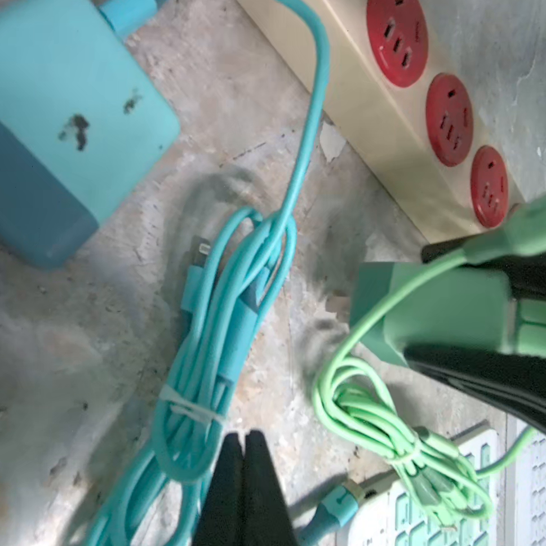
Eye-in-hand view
Left or right: which way must the jaws travel to line up with the teal charger? Reply in plain English.
Pretty sure it's left.
What is the up/down distance the TCP must travel in the tool frame to align with the teal charger? (in m) Round it. Reply in plain English.
Just 0.07 metres up.
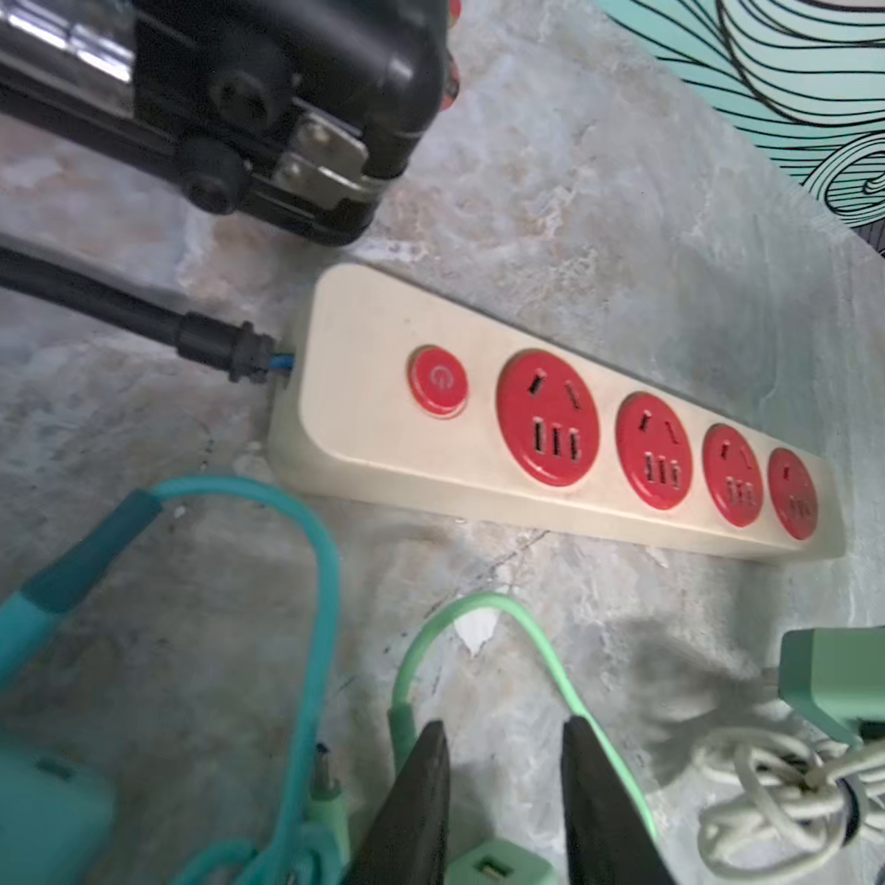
Left or right: which way must the jaws travel to line up with the power strip? Reply in plain English.
Pretty sure it's right.
What is the up/down distance the TCP must travel in the tool frame to align with the power strip? (in m) Round it. Reply in plain English.
Just 0.03 metres up.
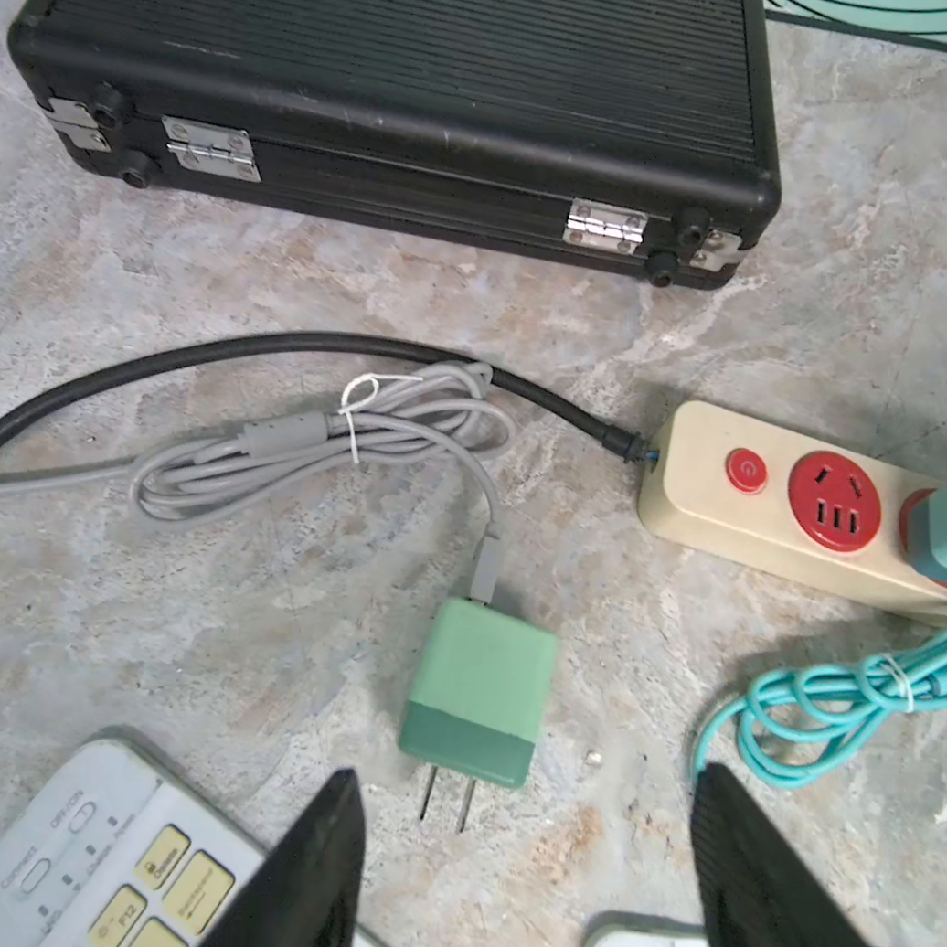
Left or right: which way must the jaws travel to line up with the green charger? Reply in plain English.
Pretty sure it's left.
What is the up/down distance the TCP must travel in the tool frame to align with the black case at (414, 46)? (in m) Round it. Reply in plain English.
Just 0.11 metres up.
